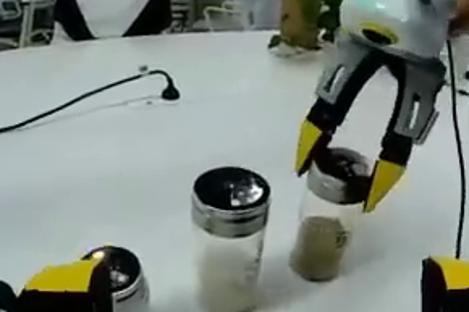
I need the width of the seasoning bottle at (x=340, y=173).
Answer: 5.0 cm
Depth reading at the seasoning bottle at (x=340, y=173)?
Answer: 26.7 cm
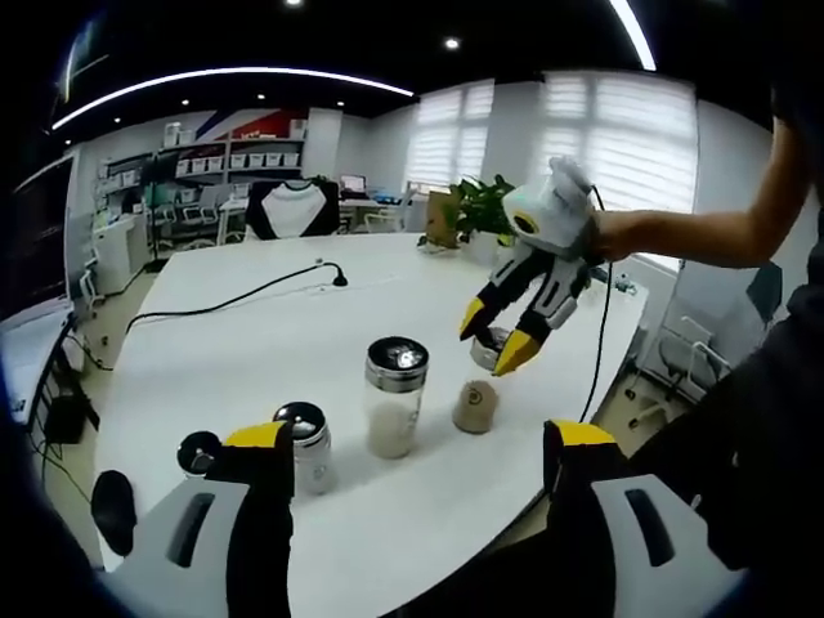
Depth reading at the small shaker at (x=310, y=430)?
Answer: 17.1 cm
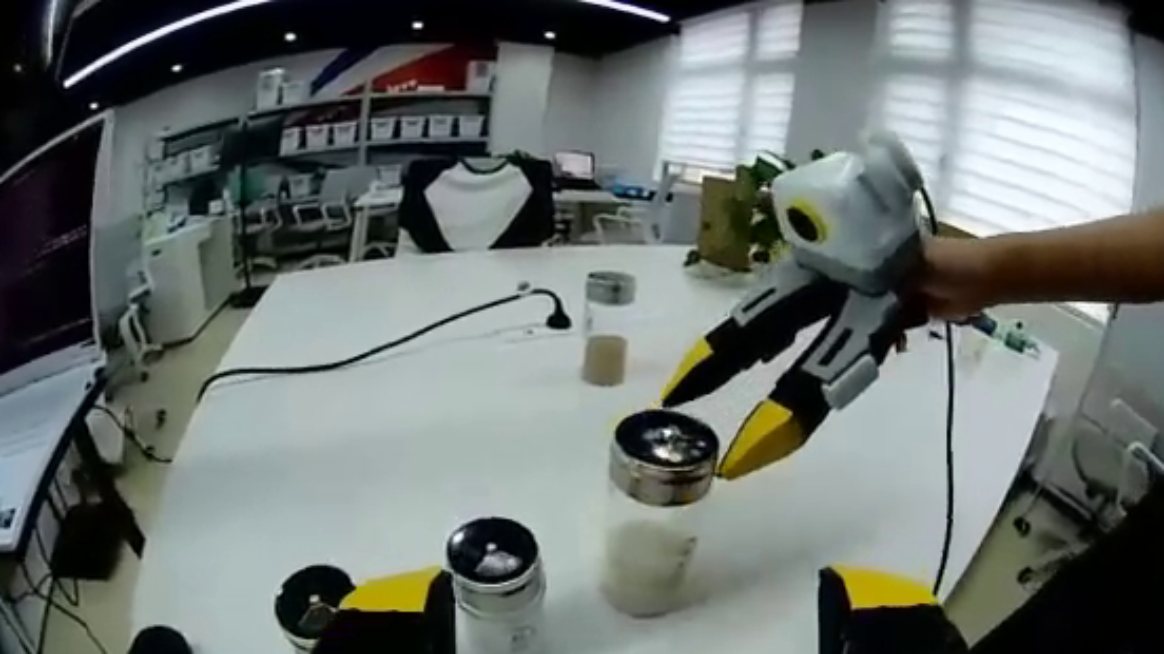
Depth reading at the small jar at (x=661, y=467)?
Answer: 19.7 cm
